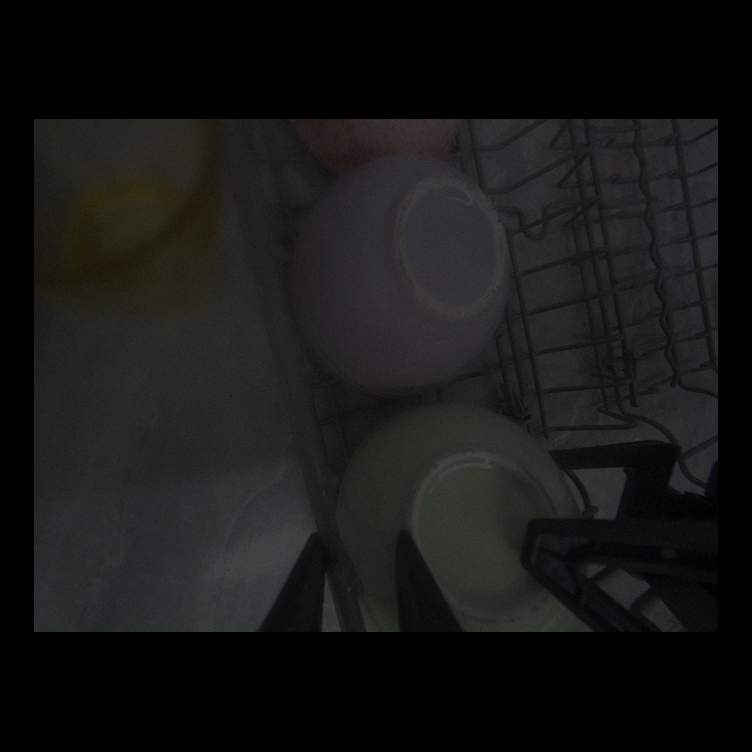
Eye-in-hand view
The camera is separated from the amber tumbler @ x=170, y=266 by eight centimetres.
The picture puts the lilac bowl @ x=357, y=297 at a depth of eleven centimetres.
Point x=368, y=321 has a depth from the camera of twelve centimetres.
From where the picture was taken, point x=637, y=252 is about twenty-eight centimetres away.
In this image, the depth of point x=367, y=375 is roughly thirteen centimetres.
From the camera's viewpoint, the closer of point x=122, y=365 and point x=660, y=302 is point x=122, y=365.
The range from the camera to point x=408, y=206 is eleven centimetres.
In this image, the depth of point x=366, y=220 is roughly eleven centimetres.
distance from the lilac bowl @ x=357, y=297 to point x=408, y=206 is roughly four centimetres
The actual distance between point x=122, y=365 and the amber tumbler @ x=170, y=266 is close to nine centimetres.
